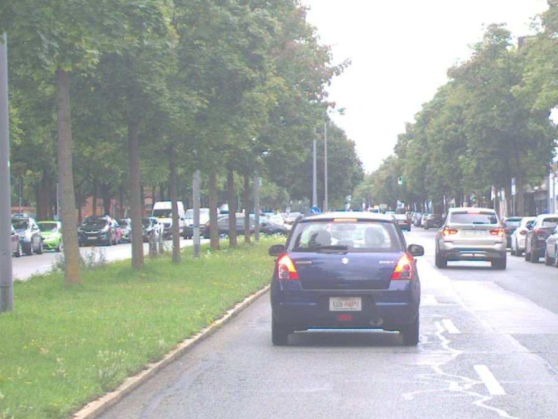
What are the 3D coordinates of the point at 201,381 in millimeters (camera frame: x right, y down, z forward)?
(-658, 1465, 18295)

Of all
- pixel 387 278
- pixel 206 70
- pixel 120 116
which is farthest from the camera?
pixel 206 70

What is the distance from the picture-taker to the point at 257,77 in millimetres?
40158

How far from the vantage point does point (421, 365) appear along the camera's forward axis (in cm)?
2055

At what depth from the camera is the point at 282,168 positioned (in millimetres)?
69134

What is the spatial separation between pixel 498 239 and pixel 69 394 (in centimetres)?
4215

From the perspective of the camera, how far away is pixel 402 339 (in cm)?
2490

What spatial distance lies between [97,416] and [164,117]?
26.7 meters

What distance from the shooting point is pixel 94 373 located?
17005 mm

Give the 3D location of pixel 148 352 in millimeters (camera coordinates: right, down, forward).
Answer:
(-1166, 1277, 19220)

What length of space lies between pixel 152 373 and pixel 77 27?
6.39 metres

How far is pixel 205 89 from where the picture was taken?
4039 cm

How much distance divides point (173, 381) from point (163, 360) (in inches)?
33.5

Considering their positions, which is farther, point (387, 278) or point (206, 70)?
point (206, 70)

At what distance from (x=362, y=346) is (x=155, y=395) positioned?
6564 millimetres

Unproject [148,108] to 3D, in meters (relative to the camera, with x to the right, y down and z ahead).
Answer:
(-2.33, -1.80, 38.34)

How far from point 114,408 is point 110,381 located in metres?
1.05

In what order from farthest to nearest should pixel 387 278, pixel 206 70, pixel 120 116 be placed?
1. pixel 206 70
2. pixel 120 116
3. pixel 387 278

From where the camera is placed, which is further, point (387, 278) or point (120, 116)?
point (120, 116)

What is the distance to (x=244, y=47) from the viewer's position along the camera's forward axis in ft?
133

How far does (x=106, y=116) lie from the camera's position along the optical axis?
38.7 metres

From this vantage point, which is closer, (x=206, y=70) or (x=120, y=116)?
(x=120, y=116)

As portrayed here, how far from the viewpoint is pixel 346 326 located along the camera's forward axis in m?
23.5
